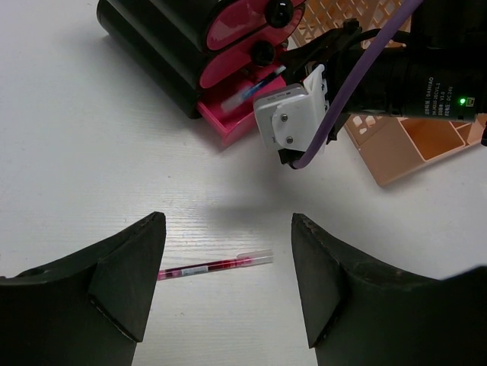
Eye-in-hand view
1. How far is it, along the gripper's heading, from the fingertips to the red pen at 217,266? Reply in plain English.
Ignoring sideways offset, the red pen at 217,266 is ahead of the fingertips along the tool axis by 6.6 cm.
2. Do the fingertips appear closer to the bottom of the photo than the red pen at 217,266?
No.
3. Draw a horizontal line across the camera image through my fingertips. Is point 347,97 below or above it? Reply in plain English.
In the camera image, point 347,97 is above the fingertips.
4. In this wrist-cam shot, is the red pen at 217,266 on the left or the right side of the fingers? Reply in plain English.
The red pen at 217,266 lies to the gripper's left.
